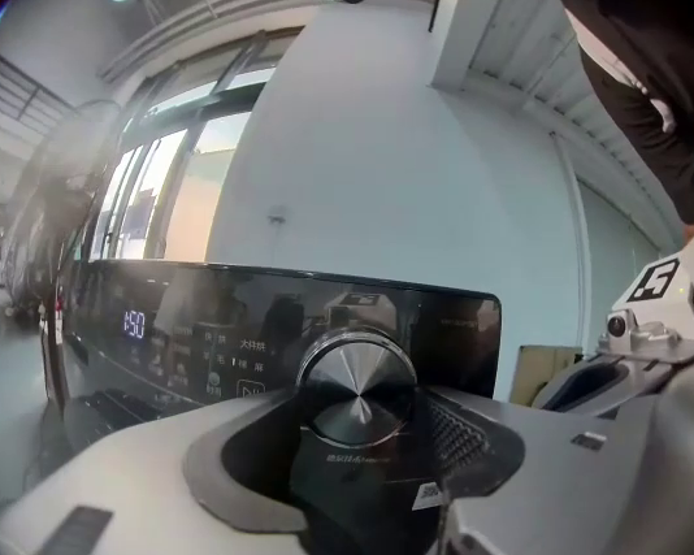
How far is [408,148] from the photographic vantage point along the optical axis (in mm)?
955

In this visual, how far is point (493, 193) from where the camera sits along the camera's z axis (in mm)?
916

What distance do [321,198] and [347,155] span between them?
289 mm

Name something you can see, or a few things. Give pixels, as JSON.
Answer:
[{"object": "lit blue display", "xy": [133, 324]}, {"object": "glossy black control panel", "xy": [198, 332]}]

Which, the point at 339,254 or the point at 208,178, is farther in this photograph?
the point at 208,178

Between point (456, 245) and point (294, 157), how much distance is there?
96.5 cm

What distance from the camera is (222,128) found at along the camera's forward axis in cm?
146.5

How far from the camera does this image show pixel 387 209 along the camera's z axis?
917mm

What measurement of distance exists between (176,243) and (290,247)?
1.200 meters

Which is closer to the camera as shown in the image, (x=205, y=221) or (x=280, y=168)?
(x=280, y=168)

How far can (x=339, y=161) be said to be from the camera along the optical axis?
37.69 inches

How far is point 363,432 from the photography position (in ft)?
0.222

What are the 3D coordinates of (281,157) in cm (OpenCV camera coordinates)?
(-36.2, -66.3, 97.5)

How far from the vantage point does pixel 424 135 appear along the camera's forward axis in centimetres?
96.4

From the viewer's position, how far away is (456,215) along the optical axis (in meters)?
0.905

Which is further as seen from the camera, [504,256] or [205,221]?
[205,221]

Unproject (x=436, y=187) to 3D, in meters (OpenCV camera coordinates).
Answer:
(0.458, -0.475, 0.924)

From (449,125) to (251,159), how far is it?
1200mm
